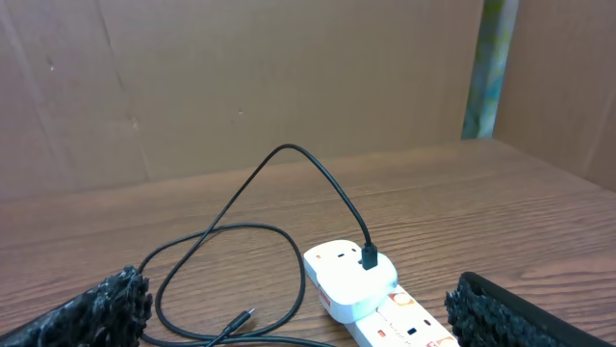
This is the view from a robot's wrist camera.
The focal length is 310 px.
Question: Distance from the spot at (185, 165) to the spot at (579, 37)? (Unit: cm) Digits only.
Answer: 72.8

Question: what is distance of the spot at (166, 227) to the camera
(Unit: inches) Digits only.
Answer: 18.2

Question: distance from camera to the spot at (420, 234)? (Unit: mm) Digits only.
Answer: 413

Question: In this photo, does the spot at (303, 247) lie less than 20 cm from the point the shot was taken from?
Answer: no

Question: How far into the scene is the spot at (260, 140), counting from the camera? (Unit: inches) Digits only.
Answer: 24.5

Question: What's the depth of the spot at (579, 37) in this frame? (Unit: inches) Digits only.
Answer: 20.1

